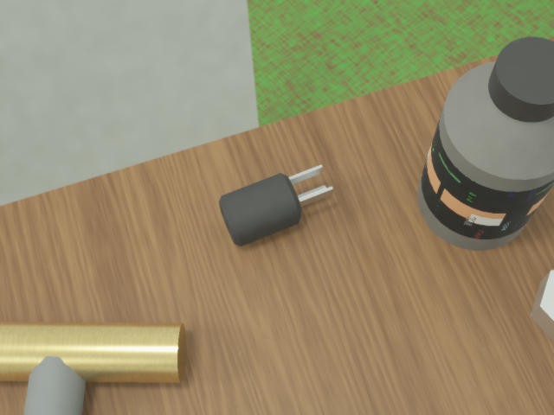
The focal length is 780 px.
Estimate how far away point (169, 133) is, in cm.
86.9
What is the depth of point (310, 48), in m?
1.414
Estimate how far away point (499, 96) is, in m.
0.294
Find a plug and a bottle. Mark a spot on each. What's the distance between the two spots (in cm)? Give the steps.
Plug: at (267, 206), depth ≈ 36.6 cm
Bottle: at (492, 149), depth ≈ 30.7 cm
Gap across the image ≈ 9.2 cm
Depth gap = 36.6 - 30.7 = 5.9 cm
Distance = sqrt(gap across the image^2 + depth gap^2) = sqrt(9.2^2 + 5.9^2) = 10.9 cm
